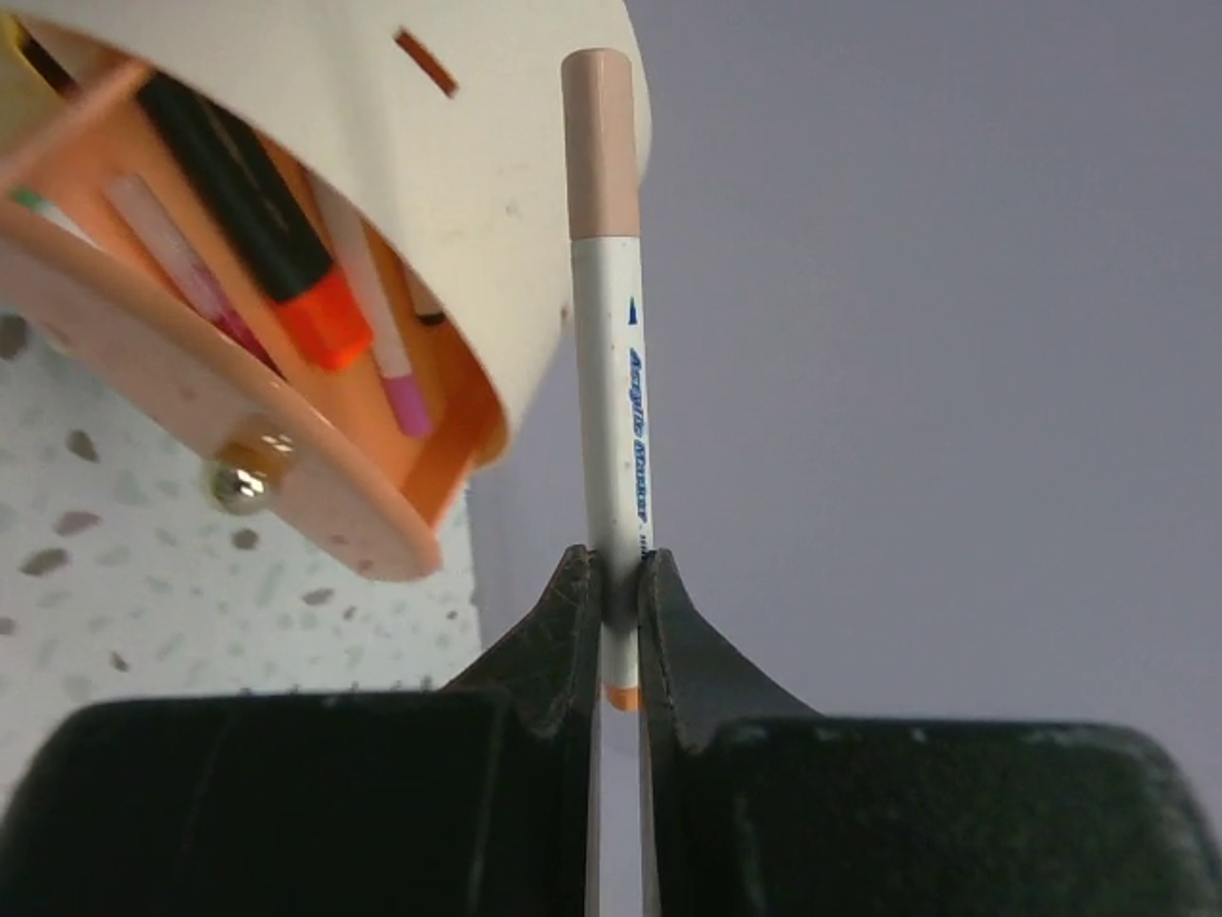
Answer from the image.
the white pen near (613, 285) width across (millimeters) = 11
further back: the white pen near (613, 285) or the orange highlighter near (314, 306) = orange highlighter
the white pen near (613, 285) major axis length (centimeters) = 11
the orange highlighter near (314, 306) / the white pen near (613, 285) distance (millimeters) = 179
